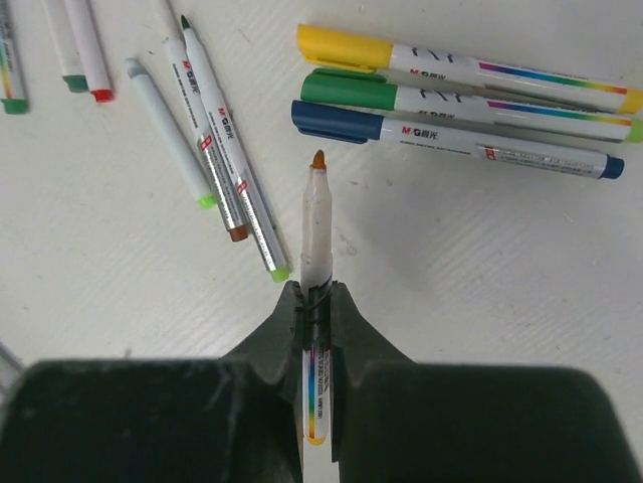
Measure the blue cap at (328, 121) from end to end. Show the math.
Real span ≈ 4.0 cm
Edges: (291, 115), (380, 131)
Apparent span = √((380 - 291)² + (131 - 115)²) = 90 px
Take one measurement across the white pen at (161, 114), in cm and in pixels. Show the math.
Real span ≈ 8.2 cm
Edges: (132, 58), (209, 206)
Apparent span = √((209 - 132)² + (206 - 58)²) = 167 px
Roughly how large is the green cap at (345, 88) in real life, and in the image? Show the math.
Real span ≈ 4.0 cm
Edges: (304, 83), (394, 94)
Apparent span = √((394 - 304)² + (94 - 83)²) = 91 px
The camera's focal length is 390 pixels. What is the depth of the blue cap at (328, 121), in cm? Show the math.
Distance from the camera = focal length · real span / apparent span = 390 · 4.0 / 90 = 17.3 cm
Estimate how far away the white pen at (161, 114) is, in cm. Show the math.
Distance from the camera = focal length · real span / apparent span = 390 · 8.2 / 167 = 19.1 cm
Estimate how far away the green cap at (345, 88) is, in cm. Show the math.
Distance from the camera = focal length · real span / apparent span = 390 · 4.0 / 91 = 17.1 cm
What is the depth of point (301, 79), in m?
0.182
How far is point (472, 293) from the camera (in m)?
0.193
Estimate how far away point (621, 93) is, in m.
0.149
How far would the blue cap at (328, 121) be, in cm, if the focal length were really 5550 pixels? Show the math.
Distance from the camera = focal length · real span / apparent span = 5550 · 4.0 / 90 = 246.7 cm
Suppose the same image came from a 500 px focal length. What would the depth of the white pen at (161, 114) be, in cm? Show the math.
Distance from the camera = focal length · real span / apparent span = 500 · 8.2 / 167 = 24.6 cm
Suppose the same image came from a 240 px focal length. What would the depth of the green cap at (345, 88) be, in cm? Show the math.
Distance from the camera = focal length · real span / apparent span = 240 · 4.0 / 91 = 10.5 cm
